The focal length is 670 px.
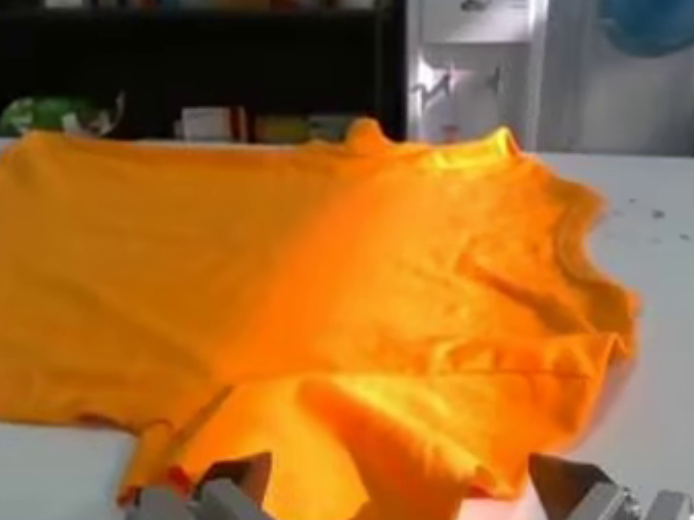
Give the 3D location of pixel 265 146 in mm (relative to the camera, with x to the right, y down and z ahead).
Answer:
(-81, -111, 678)

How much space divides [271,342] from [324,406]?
81 mm

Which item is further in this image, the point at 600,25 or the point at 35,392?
the point at 600,25

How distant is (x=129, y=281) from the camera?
41.4 cm

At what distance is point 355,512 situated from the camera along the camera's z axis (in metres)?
0.238

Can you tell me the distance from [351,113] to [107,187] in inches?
54.81

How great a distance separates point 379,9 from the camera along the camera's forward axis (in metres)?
1.594

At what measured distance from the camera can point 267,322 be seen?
0.362m

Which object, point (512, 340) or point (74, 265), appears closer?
point (512, 340)

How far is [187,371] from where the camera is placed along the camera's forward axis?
1.047 feet

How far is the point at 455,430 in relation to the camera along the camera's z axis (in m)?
0.264

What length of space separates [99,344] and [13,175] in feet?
1.139

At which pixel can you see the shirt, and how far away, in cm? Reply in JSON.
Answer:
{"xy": [324, 320], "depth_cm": 35.9}

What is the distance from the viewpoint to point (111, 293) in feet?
1.308

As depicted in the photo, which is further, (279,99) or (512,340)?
(279,99)

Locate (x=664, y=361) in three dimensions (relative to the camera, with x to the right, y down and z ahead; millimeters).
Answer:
(152, 48, 312)

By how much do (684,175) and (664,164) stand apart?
0.029m

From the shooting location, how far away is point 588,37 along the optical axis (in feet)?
5.159
